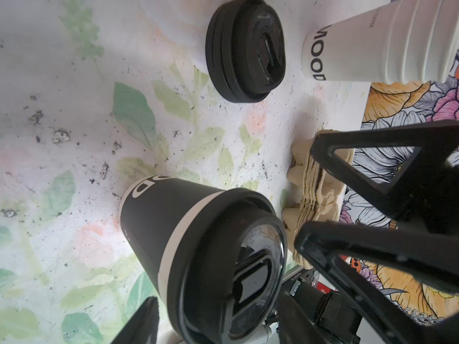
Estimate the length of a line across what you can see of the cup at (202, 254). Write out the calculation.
True span ≈ 7.5 cm
Edges: (152, 281), (275, 216)
Apparent span = √((275 − 152)² + (281 − 216)²) = 139 px
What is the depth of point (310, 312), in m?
0.42
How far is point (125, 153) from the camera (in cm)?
18.2
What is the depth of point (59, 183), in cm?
15.5
